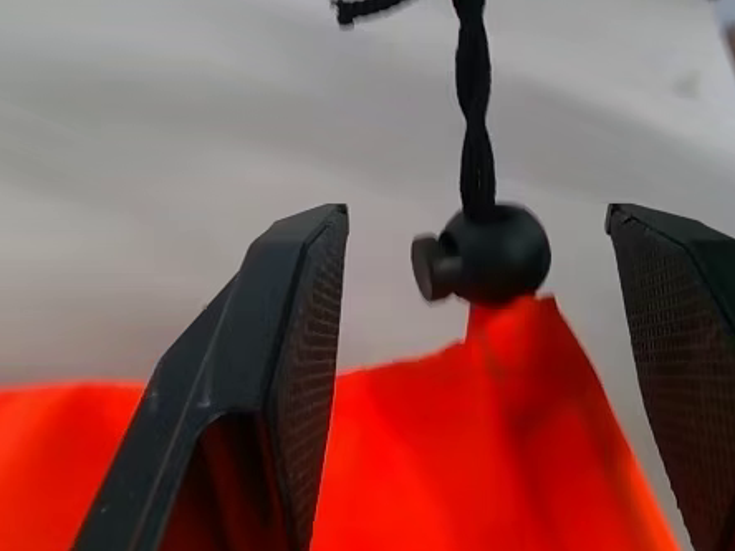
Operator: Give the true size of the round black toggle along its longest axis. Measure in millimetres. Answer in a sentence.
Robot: The real-world length of the round black toggle comes to approximately 24 mm.
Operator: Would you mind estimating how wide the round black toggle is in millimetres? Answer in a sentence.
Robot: The true width of the round black toggle is 14 mm.
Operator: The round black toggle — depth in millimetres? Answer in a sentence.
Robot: The camera sees the round black toggle at a depth of 108 mm.
